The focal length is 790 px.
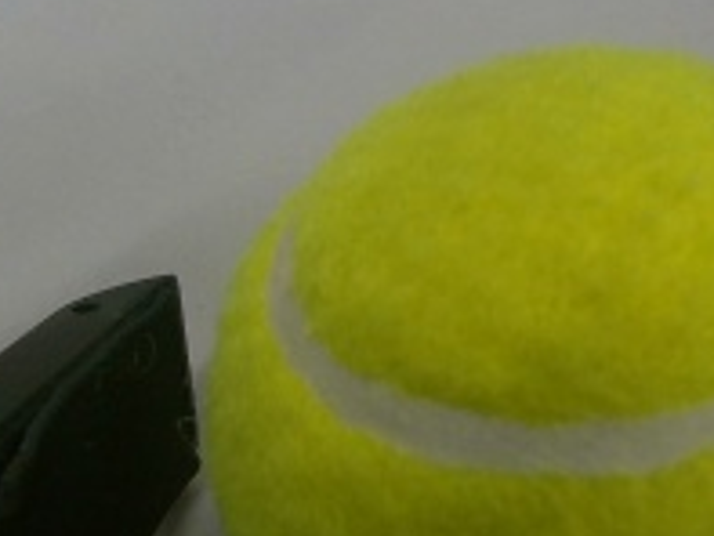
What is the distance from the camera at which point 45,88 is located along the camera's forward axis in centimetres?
13.4

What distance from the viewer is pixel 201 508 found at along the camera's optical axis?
9.4cm

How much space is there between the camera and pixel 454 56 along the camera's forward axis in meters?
0.144

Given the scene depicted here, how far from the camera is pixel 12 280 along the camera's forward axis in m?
0.117

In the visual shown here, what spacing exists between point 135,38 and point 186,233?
0.040 meters

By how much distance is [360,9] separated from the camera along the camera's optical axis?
0.148 m

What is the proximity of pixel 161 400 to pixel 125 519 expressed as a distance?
0.013 meters

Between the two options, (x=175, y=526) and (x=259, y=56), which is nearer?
(x=175, y=526)

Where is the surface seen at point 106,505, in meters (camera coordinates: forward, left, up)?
(0.076, 0.023, -0.022)

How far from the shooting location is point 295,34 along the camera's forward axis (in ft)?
0.472

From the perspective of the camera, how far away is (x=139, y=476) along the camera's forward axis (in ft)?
0.267

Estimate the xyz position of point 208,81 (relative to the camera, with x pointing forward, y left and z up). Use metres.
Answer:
(0.137, 0.024, 0.031)

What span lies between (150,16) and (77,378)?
8.8cm

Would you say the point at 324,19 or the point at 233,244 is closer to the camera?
the point at 233,244

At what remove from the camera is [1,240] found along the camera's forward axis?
120mm

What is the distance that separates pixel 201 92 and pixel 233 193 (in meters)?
0.021

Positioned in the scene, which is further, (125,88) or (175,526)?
(125,88)
